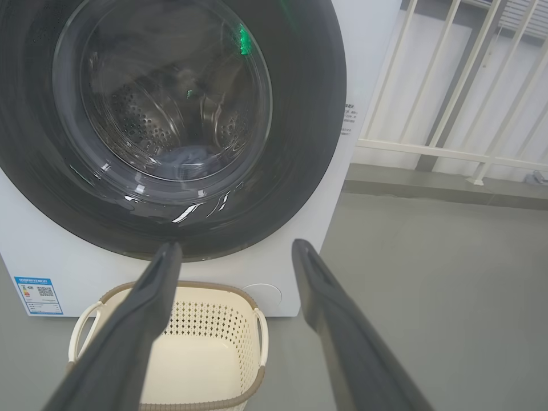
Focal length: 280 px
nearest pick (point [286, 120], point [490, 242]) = point [286, 120]
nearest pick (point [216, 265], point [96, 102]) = point [96, 102]
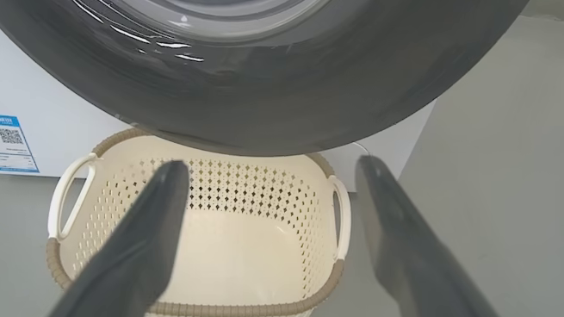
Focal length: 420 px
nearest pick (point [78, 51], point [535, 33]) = point [78, 51]
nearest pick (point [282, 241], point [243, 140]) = point [243, 140]
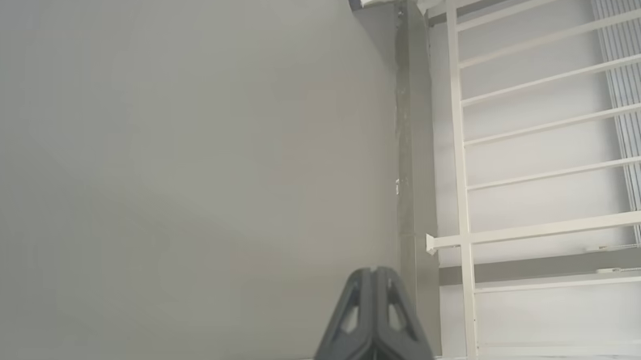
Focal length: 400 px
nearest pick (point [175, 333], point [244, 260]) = point [175, 333]
